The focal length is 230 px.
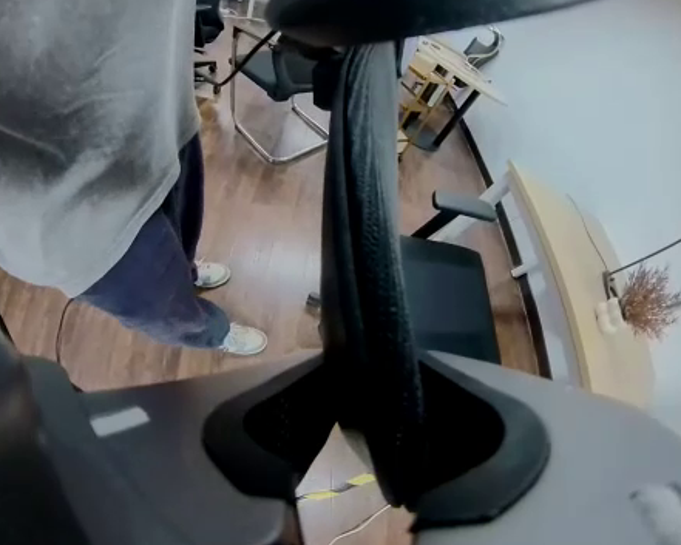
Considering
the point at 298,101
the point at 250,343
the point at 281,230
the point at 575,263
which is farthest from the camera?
the point at 298,101

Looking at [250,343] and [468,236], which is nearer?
[250,343]

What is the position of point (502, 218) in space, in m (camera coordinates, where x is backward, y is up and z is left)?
(-1.645, 0.435, -1.377)

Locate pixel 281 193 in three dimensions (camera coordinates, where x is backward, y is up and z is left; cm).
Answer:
(-116.6, 40.2, 31.4)

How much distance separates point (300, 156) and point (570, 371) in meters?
1.545

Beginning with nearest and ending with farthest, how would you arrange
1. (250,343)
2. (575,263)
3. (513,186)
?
(575,263) → (513,186) → (250,343)

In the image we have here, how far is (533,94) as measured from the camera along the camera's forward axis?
124.4 cm

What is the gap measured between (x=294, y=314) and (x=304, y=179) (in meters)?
0.734

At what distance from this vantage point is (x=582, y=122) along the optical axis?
34.41 inches

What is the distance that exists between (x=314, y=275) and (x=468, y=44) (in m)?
3.479

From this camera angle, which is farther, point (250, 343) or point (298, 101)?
point (298, 101)

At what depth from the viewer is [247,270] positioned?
99.1cm

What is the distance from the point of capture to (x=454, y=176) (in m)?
1.747

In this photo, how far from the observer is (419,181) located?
157.1cm

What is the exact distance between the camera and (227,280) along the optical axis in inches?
37.40

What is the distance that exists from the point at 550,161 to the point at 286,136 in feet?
6.386

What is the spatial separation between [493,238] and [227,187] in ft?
6.090

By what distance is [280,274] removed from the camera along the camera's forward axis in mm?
1029

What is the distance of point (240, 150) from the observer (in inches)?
46.69

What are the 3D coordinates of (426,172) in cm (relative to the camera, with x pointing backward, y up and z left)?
(-164.6, 79.7, -67.8)

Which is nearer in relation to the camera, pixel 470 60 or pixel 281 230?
pixel 281 230

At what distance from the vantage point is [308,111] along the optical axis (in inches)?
57.97

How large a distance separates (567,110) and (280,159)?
2.123 metres
